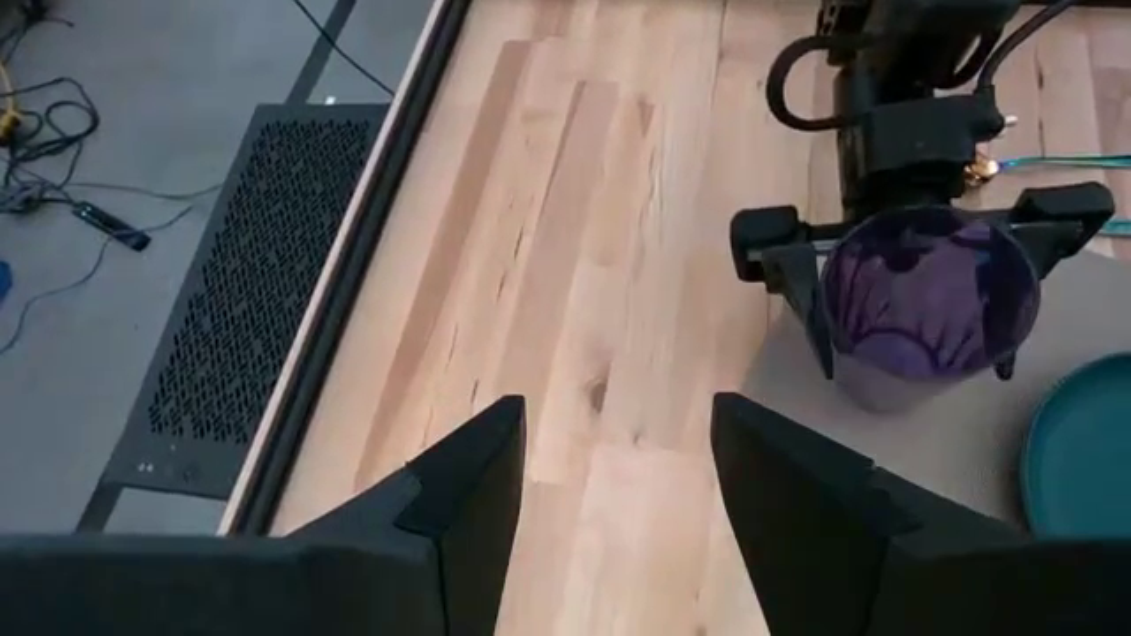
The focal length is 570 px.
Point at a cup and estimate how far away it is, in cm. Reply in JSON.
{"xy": [928, 274], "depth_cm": 29.8}
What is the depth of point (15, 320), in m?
1.569
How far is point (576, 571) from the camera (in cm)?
39.2
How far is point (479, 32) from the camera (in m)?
0.608
